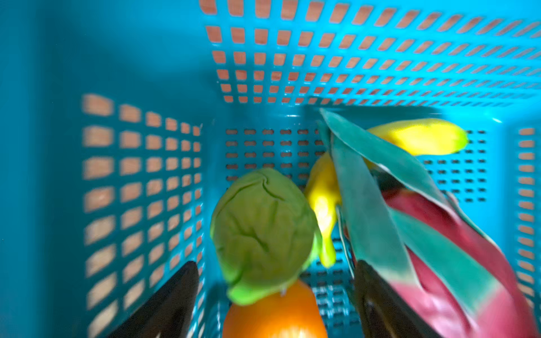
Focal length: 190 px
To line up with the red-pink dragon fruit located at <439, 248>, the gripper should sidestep right.
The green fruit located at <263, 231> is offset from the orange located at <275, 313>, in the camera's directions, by 0.2in to the left, 2.0in up and 0.5in back.
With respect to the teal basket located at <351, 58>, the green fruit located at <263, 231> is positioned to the left in the frame.
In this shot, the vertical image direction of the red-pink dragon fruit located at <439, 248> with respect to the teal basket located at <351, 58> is down.
